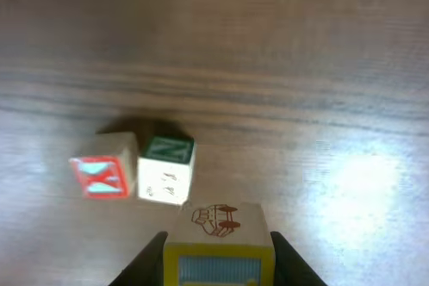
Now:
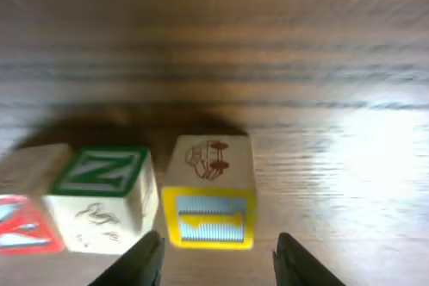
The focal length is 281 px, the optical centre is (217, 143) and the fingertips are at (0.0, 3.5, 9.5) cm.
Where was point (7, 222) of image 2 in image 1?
[99, 175]
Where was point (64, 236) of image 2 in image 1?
[139, 186]
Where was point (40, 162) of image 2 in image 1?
[121, 141]
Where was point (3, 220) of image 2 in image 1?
[97, 173]
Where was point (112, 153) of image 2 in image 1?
[173, 141]
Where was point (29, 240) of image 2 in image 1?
[110, 189]
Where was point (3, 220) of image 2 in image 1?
[97, 174]
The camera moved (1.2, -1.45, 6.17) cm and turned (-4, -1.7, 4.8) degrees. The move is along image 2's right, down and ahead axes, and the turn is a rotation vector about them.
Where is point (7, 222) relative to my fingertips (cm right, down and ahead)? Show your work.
In image 1: (99, 175)
Lens distortion: small
Corrected for the turn = (99, 175) rotated by (4, 1.7, -4.8) degrees = (112, 164)
Shift in x = 112 - 7 = 105 px
Pixels from centre = 112 - 217 = -105 px
Depth = (focal length * move right - pixels from centre * move ahead) / shift = (281 * 1.2 - (-105) * 6.17) / 105 = (337.2 - (-647.85)) / 105 = 985.05 / 105 = 9.4 cm
Right of the camera = (x - centre x) * depth / focal length = (7 - 217) * 9.4 / 281 = -7.0 cm
Down from the camera = (y - centre y) * depth / focal length = (222 - 143) * 9.4 / 281 = 2.6 cm
From the fingertips = (right, down, depth) - fingertips = (-7.0, 2.6, 9.4) - (0.0, 3.5, 9.5) = (-7.0, -0.9, -0.1) cm
Between the fingers? no
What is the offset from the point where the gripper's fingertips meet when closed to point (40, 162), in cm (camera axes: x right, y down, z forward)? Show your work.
In image 1: (121, 141)
Lens distortion: small
Corrected for the turn = (121, 141) rotated by (4, 1.7, -4.8) degrees = (129, 129)
Shift in x = 129 - 40 = 89 px
Pixels from centre = 129 - 217 = -88 px
Depth = (focal length * move right - pixels from centre * move ahead) / shift = (281 * 1.2 - (-88) * 6.17) / 89 = (337.2 - (-542.96)) / 89 = 880.16 / 89 = 9.9 cm
Right of the camera = (x - centre x) * depth / focal length = (40 - 217) * 9.9 / 281 = -6.2 cm
Down from the camera = (y - centre y) * depth / focal length = (162 - 143) * 9.9 / 281 = 0.7 cm
From the fingertips = (right, down, depth) - fingertips = (-6.2, 0.7, 9.9) - (0.0, 3.5, 9.5) = (-6.2, -2.8, 0.4) cm
Between the fingers? no
